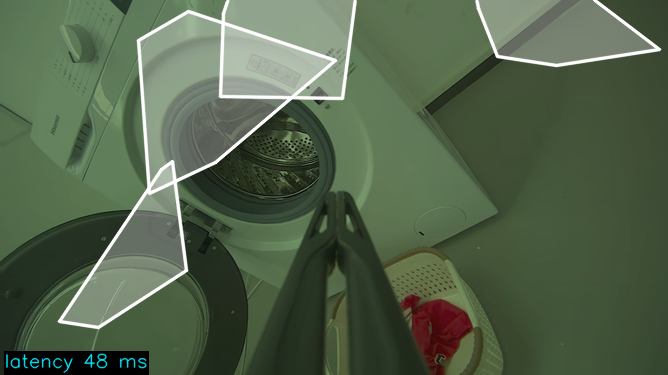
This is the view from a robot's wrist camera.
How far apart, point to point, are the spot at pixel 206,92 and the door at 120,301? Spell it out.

four hundred twenty-seven millimetres

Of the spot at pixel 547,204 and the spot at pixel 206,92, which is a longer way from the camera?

the spot at pixel 547,204

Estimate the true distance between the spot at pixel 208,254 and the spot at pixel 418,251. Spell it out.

four hundred sixty-seven millimetres

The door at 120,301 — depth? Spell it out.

four hundred eighty millimetres

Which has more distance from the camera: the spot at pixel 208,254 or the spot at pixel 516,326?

the spot at pixel 208,254

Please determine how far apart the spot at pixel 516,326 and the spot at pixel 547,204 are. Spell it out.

two hundred fifty-seven millimetres

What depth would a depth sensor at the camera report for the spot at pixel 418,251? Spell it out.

five hundred nineteen millimetres

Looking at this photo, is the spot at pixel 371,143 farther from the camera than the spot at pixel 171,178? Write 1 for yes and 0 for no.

0

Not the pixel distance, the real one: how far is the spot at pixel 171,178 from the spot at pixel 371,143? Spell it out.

four hundred thirty-eight millimetres

